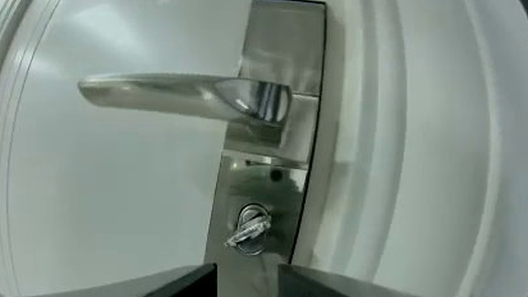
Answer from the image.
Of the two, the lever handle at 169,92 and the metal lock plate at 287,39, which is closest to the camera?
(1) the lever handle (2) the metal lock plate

(1) the lever handle

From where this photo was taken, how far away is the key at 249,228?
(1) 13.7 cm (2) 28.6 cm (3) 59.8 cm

(1) 13.7 cm

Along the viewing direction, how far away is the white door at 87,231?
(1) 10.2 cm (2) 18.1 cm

(2) 18.1 cm

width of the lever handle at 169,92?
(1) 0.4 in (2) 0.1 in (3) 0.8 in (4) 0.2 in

(3) 0.8 in

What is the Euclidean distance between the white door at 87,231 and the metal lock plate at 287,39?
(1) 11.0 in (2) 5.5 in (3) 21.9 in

(1) 11.0 in

